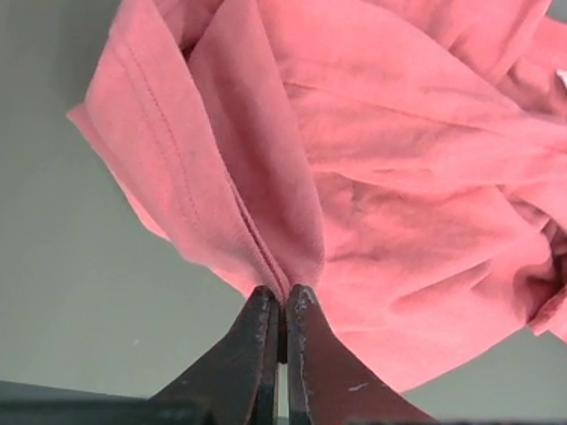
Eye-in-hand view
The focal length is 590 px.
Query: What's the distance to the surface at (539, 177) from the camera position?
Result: Roughly 28.3 cm.
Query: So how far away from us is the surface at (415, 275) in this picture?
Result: Roughly 27.4 cm.
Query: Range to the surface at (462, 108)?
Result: Roughly 26.4 cm.
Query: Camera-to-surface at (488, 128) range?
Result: Roughly 27.0 cm.
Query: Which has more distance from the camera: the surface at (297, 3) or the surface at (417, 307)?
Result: The surface at (417, 307).
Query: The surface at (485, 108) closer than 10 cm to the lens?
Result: Nope.
